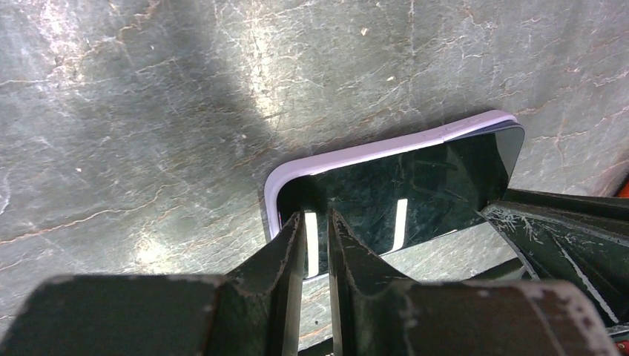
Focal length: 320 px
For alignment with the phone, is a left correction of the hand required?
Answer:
No
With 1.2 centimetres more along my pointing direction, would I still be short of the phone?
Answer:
Yes
